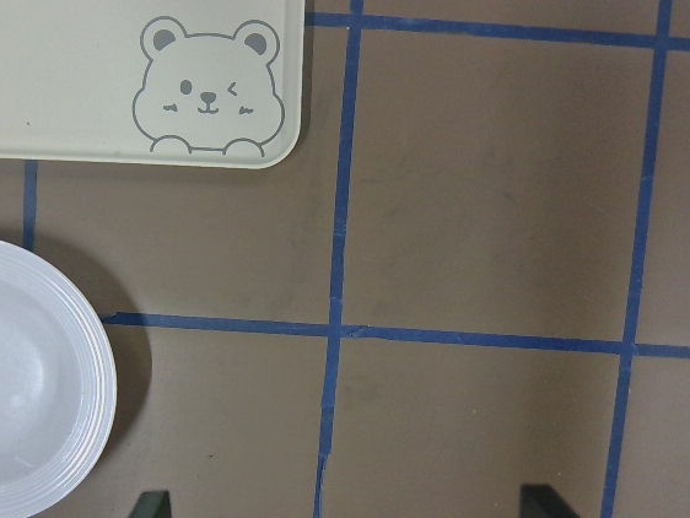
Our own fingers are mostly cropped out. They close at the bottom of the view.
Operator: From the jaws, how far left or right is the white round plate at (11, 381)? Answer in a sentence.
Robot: To line the gripper up with the white round plate, it needs to move 24 centimetres left.
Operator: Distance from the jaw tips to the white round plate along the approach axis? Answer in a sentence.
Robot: The fingertips would come level with the white round plate after a forward move of 29 centimetres.
